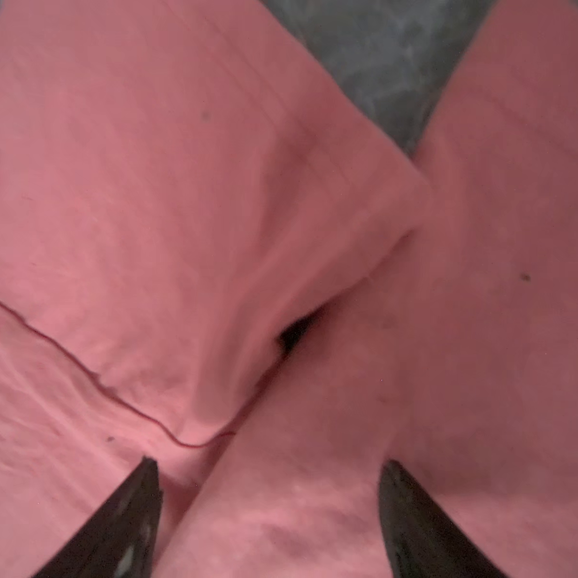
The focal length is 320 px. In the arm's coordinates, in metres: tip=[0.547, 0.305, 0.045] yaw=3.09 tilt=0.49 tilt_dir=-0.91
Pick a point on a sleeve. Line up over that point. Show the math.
Sleeve: pixel (154, 200)
Going straight down, the gripper lands at: (288, 432)
Offset right in the image ≈ -0.052 m
Offset up in the image ≈ 0.079 m
Image right, in the arm's axes = (cos(yaw), sin(yaw)) = (cos(3.09), sin(3.09)) = (-0.999, 0.052)
Image up, in the arm's axes = (-sin(yaw), cos(yaw)) = (-0.052, -0.999)
Move = offset right · image right + offset up · image up = -0.052 · (-0.999, 0.052) + 0.079 · (-0.052, -0.999) = (0.048, -0.082) m
Target = tip + move = (0.547, 0.305) + (0.048, -0.082) = (0.595, 0.223) m
Distance to move = √(0.048² + (-0.082)²) = 0.095 m
Lined up before moving (within 0.02 m)? 0.095 ≥ 0.02, so no
